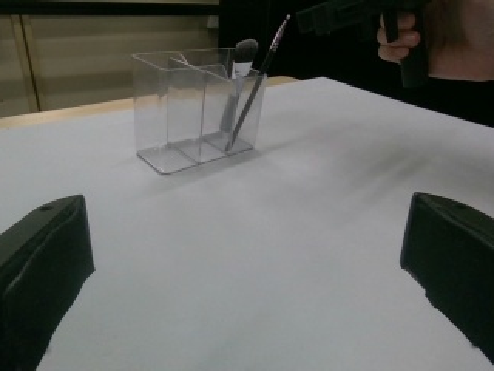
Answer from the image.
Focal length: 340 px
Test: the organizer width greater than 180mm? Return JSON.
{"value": false}
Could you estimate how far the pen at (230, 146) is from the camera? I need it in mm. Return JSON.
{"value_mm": 360}
